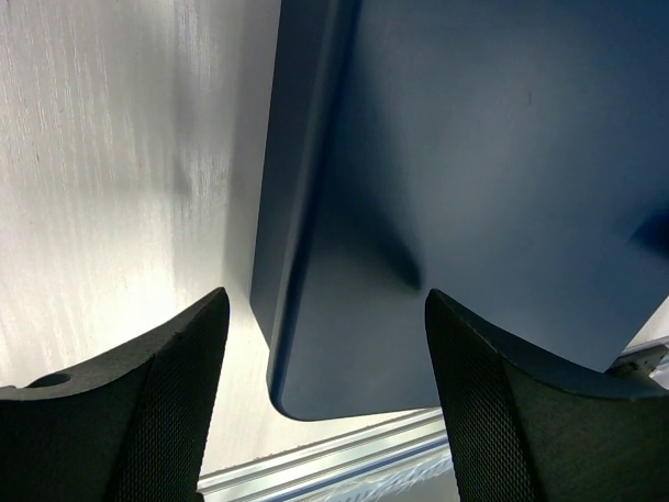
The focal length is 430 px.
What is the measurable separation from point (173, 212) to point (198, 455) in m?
0.095

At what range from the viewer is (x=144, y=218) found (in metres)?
0.168

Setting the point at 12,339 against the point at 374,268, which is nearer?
the point at 374,268

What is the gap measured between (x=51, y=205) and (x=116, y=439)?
0.374ft

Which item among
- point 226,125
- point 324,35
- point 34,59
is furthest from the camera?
point 226,125

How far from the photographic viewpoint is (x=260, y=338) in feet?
0.772

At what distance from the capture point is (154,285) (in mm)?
188

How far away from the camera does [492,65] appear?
112 mm

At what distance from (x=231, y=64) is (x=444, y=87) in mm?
79

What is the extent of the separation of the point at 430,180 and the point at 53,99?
4.71 inches

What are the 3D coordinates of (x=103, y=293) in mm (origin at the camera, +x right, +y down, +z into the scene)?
(-96, 18, 180)

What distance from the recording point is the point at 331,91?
105 millimetres

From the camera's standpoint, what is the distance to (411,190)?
12.7cm

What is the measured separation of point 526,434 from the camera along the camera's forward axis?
7.3cm

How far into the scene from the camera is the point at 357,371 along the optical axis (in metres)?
0.169

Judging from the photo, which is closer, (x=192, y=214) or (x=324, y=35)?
(x=324, y=35)

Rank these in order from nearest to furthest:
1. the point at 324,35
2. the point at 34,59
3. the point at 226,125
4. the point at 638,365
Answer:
the point at 324,35
the point at 34,59
the point at 226,125
the point at 638,365

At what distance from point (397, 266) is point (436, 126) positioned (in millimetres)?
47

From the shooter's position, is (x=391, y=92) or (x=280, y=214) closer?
(x=391, y=92)

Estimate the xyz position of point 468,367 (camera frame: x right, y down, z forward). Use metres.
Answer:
(0.032, 0.028, 0.103)

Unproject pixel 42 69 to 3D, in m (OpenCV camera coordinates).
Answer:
(-0.088, -0.055, 0.128)

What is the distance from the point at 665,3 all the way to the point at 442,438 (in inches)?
15.74

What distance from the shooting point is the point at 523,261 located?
16.2 centimetres
